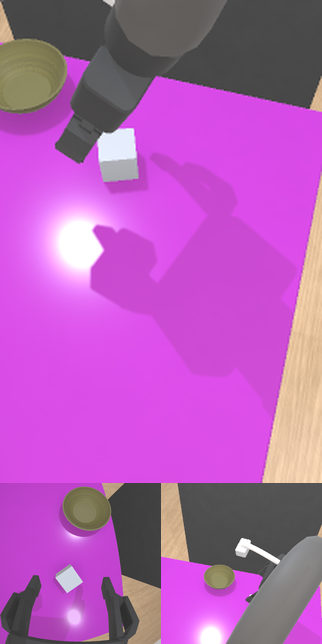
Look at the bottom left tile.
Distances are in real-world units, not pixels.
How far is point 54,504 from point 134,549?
0.66m

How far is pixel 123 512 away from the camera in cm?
71.0

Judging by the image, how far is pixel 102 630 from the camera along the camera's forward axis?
307 millimetres

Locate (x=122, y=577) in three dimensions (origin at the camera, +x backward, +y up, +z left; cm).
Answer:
(-115.8, -15.9, -48.2)

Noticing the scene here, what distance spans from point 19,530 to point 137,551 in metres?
0.71

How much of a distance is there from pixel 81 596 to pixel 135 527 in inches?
24.09

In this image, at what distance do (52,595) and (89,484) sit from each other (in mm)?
330

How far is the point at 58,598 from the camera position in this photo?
0.27 m

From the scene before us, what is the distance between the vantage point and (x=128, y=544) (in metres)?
0.77

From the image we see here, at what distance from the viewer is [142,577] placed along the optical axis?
679 millimetres

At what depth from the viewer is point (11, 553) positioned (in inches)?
9.21

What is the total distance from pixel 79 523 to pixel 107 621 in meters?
0.30

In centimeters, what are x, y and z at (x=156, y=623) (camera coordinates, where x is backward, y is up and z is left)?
(-143.3, -111.9, -141.4)

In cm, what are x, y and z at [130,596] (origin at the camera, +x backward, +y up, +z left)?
(-121.2, -41.3, -63.4)

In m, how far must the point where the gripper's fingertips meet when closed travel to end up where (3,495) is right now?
0.31

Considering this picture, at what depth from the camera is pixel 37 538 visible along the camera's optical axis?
244 millimetres

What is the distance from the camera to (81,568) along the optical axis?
0.893 feet

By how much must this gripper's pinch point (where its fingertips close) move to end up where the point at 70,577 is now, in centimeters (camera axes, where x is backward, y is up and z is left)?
(-6.3, 0.0, 0.6)

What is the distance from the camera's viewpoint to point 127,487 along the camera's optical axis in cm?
55.6

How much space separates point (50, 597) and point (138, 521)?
0.67 metres
